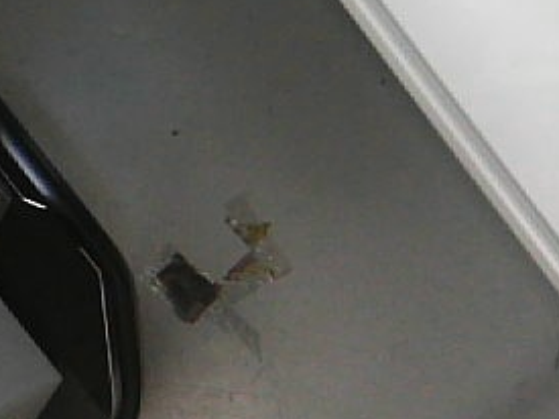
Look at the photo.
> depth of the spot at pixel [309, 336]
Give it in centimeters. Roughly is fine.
Close to 108 centimeters.
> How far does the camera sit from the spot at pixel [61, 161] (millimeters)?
Looks like 1052 millimeters.
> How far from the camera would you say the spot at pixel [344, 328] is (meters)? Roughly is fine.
It's about 1.08 meters away.
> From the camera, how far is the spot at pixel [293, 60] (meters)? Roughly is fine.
The spot at pixel [293, 60] sits about 1.08 meters away.
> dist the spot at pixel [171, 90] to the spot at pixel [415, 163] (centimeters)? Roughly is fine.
About 27 centimeters.
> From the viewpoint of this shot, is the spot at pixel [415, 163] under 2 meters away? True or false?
true
